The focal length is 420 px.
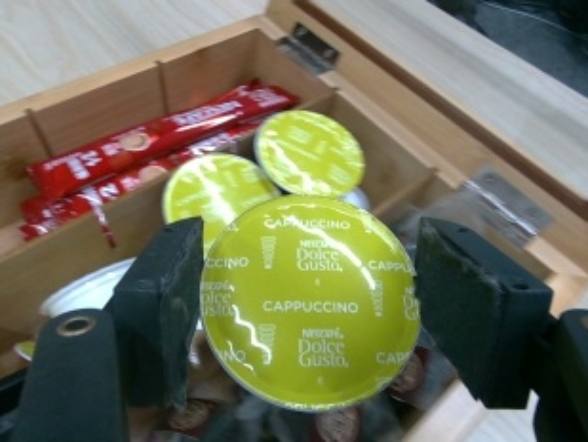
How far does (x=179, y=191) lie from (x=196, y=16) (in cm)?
27.0

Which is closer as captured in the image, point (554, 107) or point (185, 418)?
point (185, 418)

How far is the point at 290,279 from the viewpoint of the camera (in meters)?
0.09

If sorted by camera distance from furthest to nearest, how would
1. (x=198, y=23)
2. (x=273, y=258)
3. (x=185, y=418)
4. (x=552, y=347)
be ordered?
(x=198, y=23) > (x=185, y=418) > (x=273, y=258) > (x=552, y=347)

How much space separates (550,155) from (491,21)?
1650mm

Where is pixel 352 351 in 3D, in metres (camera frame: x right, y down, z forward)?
(0.012, 0.026, 0.084)

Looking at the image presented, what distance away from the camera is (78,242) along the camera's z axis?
0.17 metres

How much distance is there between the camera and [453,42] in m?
0.41

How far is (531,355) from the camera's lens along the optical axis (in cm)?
6.9

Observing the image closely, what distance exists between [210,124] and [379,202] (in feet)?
0.34

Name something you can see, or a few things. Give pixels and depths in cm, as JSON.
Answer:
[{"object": "lime-green cappuccino capsule", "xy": [299, 301], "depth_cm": 8.5}]

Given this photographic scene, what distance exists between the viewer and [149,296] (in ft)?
0.21

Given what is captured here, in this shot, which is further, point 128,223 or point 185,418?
point 128,223

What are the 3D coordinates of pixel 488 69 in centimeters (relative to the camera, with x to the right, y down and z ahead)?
(18.0, -14.1, 39.0)

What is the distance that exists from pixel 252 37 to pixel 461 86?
8.25 inches

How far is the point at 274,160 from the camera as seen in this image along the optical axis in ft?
0.63

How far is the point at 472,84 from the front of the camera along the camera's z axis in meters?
0.37

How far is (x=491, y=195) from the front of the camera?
0.20m
